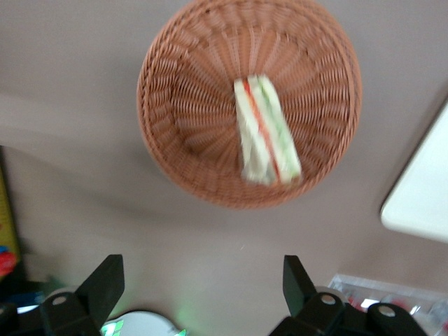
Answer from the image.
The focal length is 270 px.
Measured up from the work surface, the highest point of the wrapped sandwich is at 13cm.
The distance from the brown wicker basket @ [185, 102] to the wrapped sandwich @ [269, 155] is 16cm.
